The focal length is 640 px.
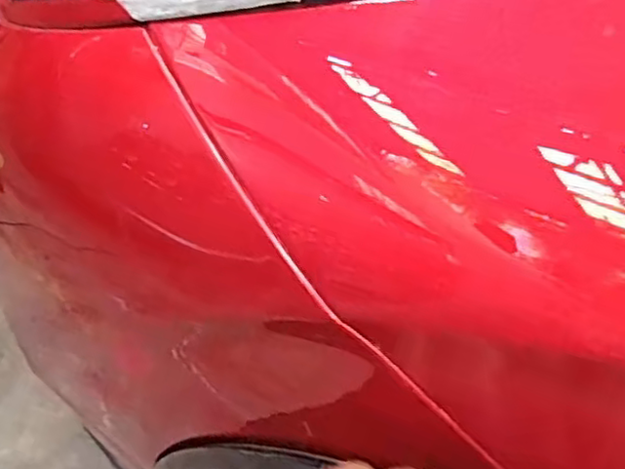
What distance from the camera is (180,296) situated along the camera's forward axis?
0.843 m

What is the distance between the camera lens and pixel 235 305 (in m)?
0.875

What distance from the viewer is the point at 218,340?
868 millimetres

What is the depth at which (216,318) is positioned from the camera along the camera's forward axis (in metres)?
0.876

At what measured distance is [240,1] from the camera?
23.0 cm
